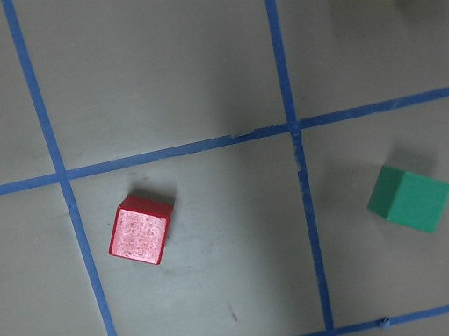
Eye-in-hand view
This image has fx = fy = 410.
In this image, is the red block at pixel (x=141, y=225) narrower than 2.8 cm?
No.
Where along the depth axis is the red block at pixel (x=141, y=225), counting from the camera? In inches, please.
Somewhere near 15 in.
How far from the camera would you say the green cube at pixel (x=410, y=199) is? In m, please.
Looks like 0.38 m.
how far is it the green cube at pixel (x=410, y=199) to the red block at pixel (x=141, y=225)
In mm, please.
That's roughly 251 mm.
